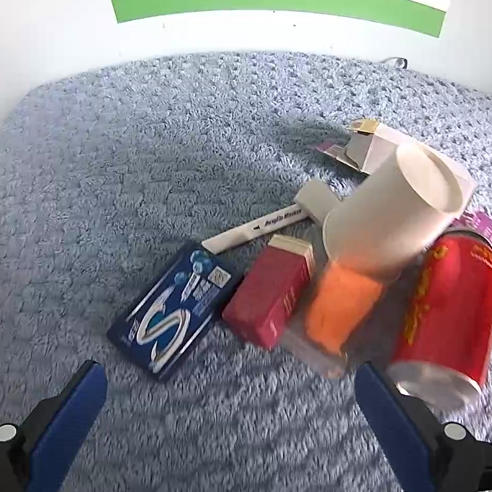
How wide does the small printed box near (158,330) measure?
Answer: 5 cm.
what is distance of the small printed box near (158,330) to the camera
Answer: 20 cm.
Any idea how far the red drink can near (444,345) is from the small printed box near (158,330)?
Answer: 17 cm.
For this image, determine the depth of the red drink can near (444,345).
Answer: 15 cm.
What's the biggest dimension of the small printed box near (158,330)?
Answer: 9 cm.
